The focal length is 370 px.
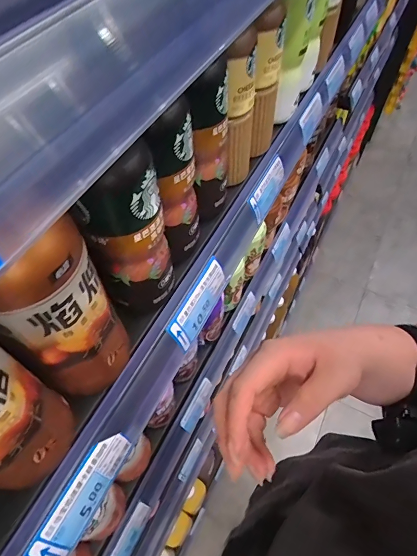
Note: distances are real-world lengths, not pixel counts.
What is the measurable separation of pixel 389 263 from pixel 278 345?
1.443 m

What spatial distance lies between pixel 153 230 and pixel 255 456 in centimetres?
18.3

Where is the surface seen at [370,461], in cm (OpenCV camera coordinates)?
(16.5, 18.6, 37.8)

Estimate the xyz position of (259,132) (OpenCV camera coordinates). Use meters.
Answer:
(0.053, -0.152, 0.390)

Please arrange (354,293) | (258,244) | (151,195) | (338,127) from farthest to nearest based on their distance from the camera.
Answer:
(354,293) > (338,127) > (258,244) > (151,195)

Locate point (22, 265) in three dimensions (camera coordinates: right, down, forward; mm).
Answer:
(-83, -6, 165)

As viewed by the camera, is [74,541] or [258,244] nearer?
[74,541]

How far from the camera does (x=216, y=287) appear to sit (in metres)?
0.345

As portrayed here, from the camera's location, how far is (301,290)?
1703 mm

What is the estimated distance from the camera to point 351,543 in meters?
0.290

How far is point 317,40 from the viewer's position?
1.452 ft

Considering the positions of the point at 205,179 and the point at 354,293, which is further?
the point at 354,293

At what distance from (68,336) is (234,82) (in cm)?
23.1

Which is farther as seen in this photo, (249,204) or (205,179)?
(249,204)

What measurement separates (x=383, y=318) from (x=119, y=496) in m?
1.530

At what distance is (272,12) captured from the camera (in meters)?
0.308

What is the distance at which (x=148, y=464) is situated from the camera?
481 millimetres

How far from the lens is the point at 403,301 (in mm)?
1653

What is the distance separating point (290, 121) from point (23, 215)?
1.314ft

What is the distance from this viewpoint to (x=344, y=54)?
554mm

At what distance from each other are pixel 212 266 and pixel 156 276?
0.082 metres

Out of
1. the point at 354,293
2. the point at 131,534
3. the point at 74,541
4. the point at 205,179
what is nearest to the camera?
the point at 74,541

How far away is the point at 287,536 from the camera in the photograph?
1.201ft
